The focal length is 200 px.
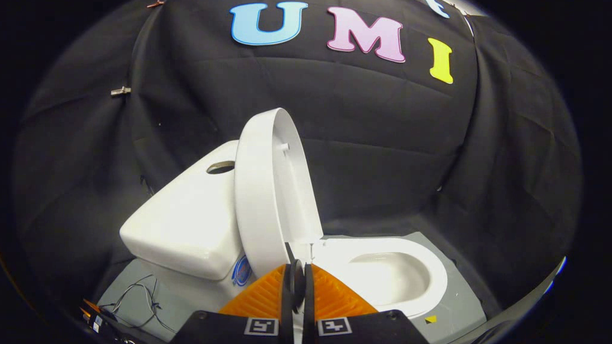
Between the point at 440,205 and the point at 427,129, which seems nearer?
the point at 427,129

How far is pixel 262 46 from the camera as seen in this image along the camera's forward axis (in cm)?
62.6

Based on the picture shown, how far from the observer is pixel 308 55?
2.154ft

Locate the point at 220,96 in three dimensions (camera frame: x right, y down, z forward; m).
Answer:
(-0.352, -0.370, 0.715)

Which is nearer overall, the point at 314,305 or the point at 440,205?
the point at 314,305

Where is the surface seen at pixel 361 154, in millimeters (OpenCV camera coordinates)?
(250, -91, 863)

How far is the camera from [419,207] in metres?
1.066

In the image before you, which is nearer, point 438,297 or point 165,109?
point 438,297

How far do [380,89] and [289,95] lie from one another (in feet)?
1.258

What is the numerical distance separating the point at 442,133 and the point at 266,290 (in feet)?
3.545

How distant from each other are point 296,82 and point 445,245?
1304 millimetres

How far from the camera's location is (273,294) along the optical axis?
93 mm

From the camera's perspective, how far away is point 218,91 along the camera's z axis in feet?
2.306

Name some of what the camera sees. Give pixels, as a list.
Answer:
- white cistern (184, 222)
- grey floor (457, 309)
- toilet lid (265, 195)
- open bowl (391, 273)

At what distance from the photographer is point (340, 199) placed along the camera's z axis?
0.974 m

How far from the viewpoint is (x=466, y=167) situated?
0.847 m

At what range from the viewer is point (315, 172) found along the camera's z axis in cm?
89.7

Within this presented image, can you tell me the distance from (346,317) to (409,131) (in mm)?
936
